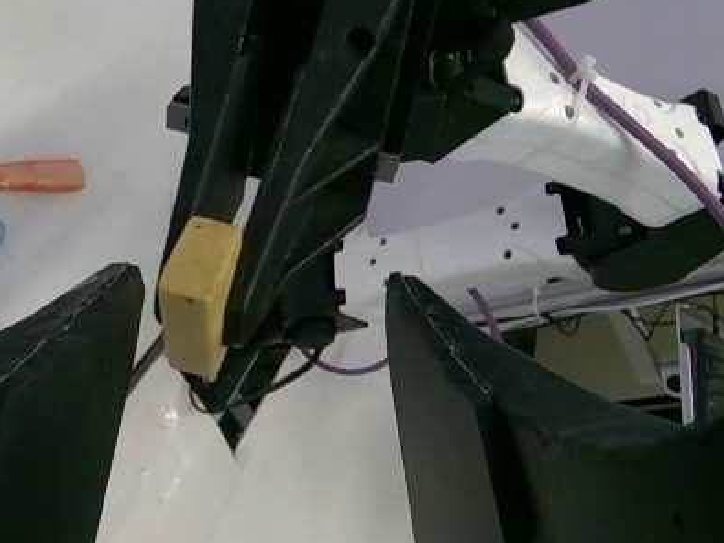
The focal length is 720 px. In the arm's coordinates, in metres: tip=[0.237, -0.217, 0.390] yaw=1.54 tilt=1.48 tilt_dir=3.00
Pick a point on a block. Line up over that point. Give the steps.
Block: at (198, 298)
Spot straight below the gripper: (196, 304)
Error right in the picture ≈ 0.000 m
Error up in the picture ≈ 0.001 m
Picture right, in the arm's axes = (cos(yaw), sin(yaw)) = (cos(1.54), sin(1.54)) = (0.031, 1.000)
Picture up, in the arm's axes = (-sin(yaw), cos(yaw)) = (-1.000, 0.031)
Move = error right × picture right + error up × picture up = 0.000 × (0.031, 1.000) + 0.001 × (-1.000, 0.031) = (-0.001, 0.000) m
Goal = tip + move = (0.237, -0.217) + (-0.001, 0.000) = (0.236, -0.217) m
Length of the move = √((-0.001)² + 0.000²) = 0.001 m
Lined up to begin with (within 0.02 m)? 0.001 < 0.02, so yes
